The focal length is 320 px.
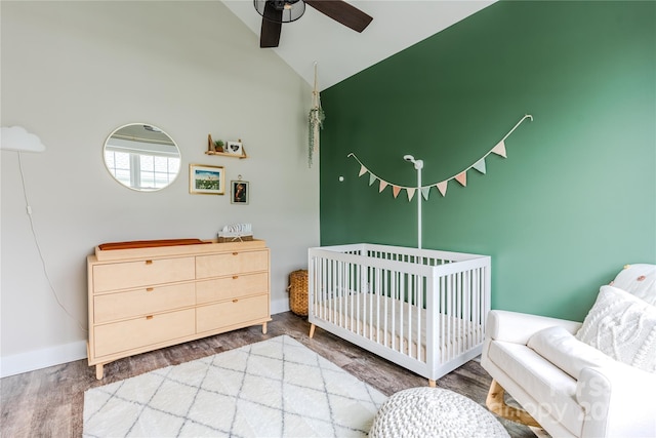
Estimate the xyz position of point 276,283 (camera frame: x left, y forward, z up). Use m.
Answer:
(0.59, 3.61, -0.74)

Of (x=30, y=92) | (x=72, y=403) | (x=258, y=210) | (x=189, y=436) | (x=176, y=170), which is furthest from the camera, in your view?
(x=258, y=210)

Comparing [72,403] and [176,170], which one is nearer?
[72,403]

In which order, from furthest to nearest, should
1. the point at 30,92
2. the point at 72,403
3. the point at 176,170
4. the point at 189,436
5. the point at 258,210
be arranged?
the point at 258,210
the point at 176,170
the point at 30,92
the point at 72,403
the point at 189,436

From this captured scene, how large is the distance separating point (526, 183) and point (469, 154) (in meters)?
0.47

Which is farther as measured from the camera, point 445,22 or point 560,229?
point 445,22

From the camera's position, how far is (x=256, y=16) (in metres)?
3.13

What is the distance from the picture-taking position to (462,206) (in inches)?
98.7

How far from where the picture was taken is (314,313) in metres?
2.84

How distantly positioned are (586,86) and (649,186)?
2.16 feet

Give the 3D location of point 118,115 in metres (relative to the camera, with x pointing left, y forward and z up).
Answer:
(1.73, 2.61, 0.85)

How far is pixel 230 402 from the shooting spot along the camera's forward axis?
6.03 feet

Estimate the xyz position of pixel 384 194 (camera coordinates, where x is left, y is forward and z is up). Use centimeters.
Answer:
(-56, 313, 24)

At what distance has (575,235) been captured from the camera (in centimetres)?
194

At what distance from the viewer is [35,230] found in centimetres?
231

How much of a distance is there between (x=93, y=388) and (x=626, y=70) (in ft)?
12.0

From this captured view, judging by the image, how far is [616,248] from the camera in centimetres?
179

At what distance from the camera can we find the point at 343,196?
3.62 m

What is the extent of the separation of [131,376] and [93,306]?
1.79 ft

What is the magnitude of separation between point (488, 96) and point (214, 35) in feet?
8.42

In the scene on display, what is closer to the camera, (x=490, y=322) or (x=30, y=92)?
(x=490, y=322)

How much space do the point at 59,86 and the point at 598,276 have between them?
3855mm

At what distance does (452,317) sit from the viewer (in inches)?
88.1
